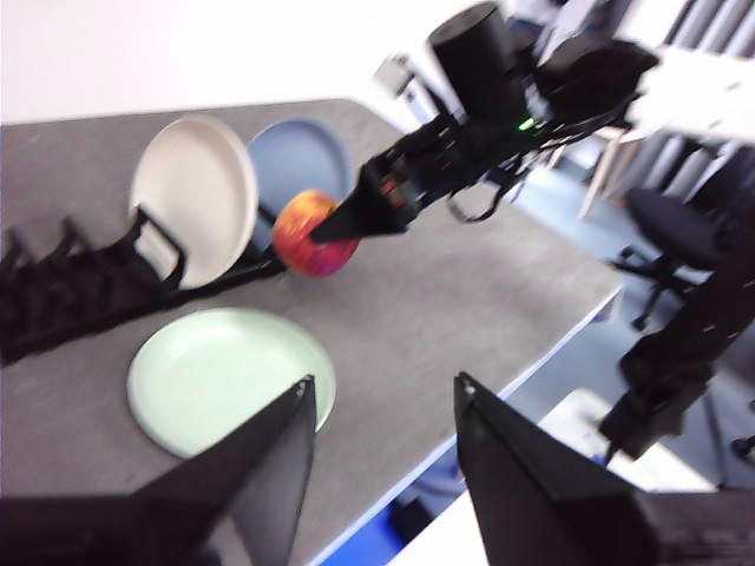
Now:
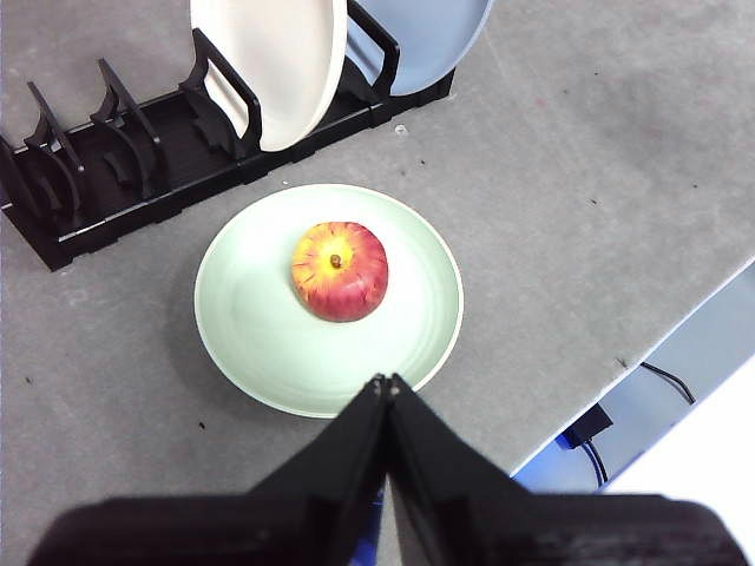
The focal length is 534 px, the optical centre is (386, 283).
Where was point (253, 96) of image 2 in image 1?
[183, 247]
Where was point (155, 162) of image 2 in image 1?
[100, 289]
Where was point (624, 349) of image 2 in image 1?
[445, 425]
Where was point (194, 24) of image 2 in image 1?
[137, 200]
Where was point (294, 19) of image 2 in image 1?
[218, 202]
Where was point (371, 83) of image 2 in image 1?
[262, 250]
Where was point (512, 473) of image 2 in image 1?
[371, 507]
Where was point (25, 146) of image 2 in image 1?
out of view
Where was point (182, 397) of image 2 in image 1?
[112, 459]
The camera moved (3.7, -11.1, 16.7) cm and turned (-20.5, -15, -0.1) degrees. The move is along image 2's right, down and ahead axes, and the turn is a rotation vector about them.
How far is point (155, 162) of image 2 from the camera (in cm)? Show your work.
Same point in image 1: (100, 289)
Lens distortion: small
Without the rotation = (100, 289) rotated by (20.5, 15, 0.1) degrees = (251, 98)
Disparity in x = 251 - 155 = 96 px
Pixels from centre = 251 - 386 = -135 px
Depth = (focal length * move right - pixels from centre * move ahead) / disparity = (534 * 3.7 - (-135) * 16.7) / 96 = (1975.8 - (-2254.5)) / 96 = 4230.3 / 96 = 44.1 cm
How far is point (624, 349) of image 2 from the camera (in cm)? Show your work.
Same point in image 1: (445, 425)
Lens distortion: small
Without the rotation = (445, 425) rotated by (20.5, 15, 0.1) degrees = (591, 232)
Disparity in y = 232 - 349 = -117 px
Pixels from centre = 232 - 283 = -51 px
Depth = (focal length * move down - pixels from centre * move ahead) / disparity = (534 * (-11.1) - (-51) * 16.7) / (-117) = (-5927.4 - (-851.7)) / (-117) = -5075.7 / (-117) = 43.4 cm
